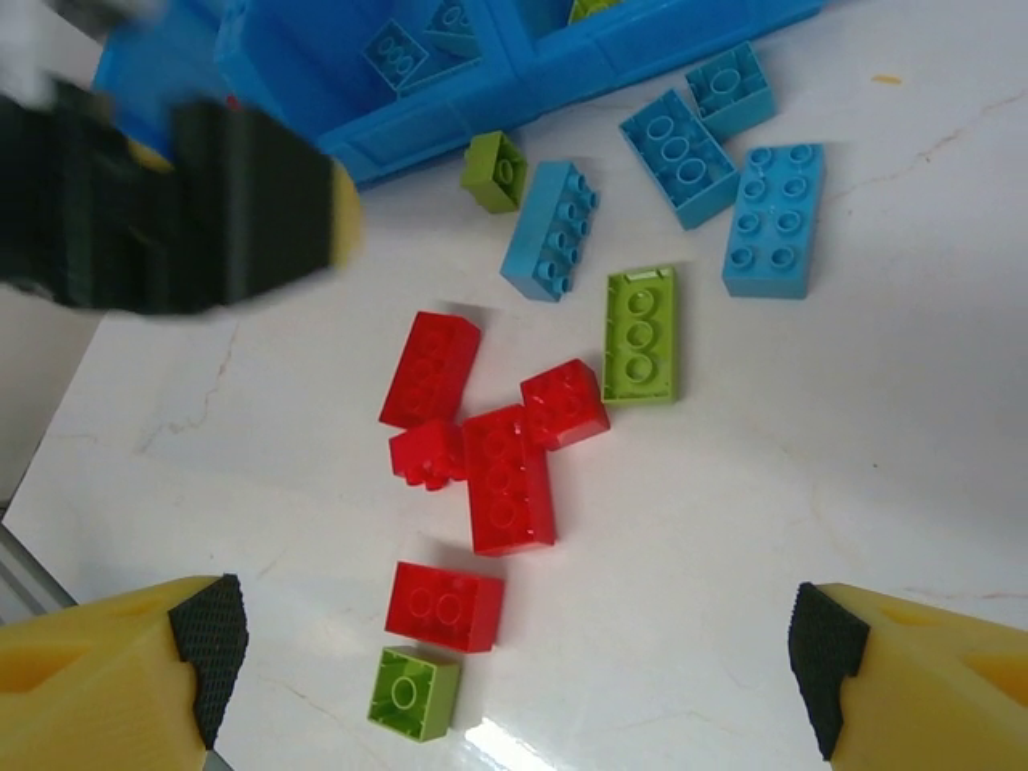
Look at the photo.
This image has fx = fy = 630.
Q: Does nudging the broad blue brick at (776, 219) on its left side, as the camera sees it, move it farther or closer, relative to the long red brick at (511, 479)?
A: farther
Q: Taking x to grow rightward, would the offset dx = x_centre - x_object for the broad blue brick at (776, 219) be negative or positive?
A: negative
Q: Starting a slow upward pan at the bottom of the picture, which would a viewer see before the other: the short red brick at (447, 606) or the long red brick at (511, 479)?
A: the short red brick
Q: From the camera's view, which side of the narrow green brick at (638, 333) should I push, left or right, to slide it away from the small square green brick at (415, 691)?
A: left
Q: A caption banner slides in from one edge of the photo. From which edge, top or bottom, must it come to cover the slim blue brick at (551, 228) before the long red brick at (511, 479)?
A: top
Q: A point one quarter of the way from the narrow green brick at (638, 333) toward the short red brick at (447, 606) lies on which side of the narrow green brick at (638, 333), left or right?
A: left
